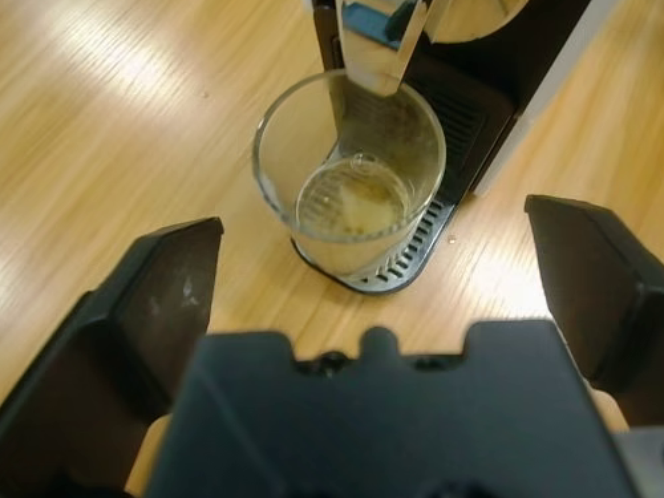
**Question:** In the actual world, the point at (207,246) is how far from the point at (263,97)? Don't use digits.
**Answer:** twenty centimetres

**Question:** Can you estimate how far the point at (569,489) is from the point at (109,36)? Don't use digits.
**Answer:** thirty-eight centimetres

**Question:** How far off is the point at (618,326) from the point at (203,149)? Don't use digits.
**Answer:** twenty-six centimetres

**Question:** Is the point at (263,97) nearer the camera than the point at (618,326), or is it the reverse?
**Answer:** the point at (618,326)

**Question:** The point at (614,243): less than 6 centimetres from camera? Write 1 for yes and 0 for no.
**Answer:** 0

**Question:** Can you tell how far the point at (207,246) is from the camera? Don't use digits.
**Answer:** twelve centimetres

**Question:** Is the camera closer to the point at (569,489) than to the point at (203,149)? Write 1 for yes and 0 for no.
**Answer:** 1

